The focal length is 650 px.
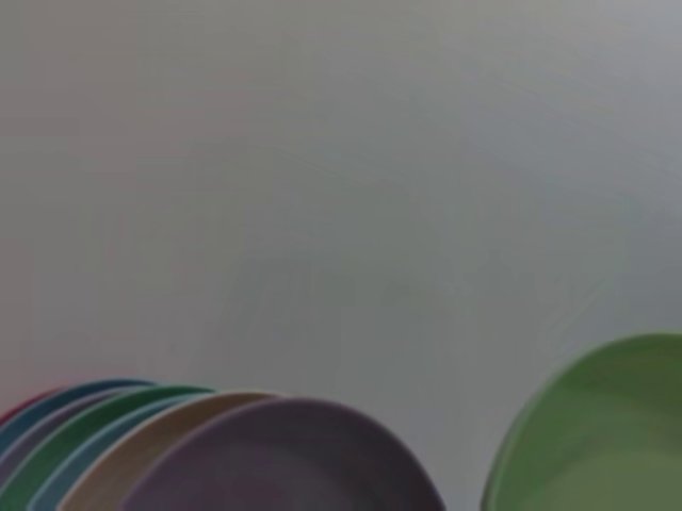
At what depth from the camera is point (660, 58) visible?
66.5 cm

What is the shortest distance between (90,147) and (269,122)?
0.456 feet

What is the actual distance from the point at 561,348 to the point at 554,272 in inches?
2.79

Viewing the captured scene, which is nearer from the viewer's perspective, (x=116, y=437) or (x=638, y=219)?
(x=116, y=437)

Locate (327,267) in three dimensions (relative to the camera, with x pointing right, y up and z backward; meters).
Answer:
(-0.005, -0.008, -0.528)

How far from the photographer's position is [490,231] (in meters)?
0.59

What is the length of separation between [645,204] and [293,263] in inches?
14.32

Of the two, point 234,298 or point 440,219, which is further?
point 440,219

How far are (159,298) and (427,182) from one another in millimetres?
253

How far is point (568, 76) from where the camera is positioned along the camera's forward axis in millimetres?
622

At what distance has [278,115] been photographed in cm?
52.8

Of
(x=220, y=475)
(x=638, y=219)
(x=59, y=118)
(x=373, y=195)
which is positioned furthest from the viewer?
(x=638, y=219)

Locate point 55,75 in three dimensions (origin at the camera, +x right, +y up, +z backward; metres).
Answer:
(-0.192, 0.127, -0.453)

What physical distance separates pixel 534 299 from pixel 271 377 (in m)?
0.26

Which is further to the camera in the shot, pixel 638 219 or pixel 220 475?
pixel 638 219

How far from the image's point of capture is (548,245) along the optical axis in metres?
0.61

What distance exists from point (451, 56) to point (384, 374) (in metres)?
0.29

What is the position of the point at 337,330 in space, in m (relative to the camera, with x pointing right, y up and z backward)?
(0.003, -0.058, -0.521)

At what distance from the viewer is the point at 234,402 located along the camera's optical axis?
0.28 metres

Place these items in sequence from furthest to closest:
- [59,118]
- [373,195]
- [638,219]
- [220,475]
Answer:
[638,219] → [373,195] → [59,118] → [220,475]

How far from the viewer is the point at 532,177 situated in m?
0.61

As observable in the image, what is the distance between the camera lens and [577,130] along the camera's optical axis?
629mm

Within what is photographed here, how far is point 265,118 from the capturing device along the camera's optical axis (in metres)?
0.52
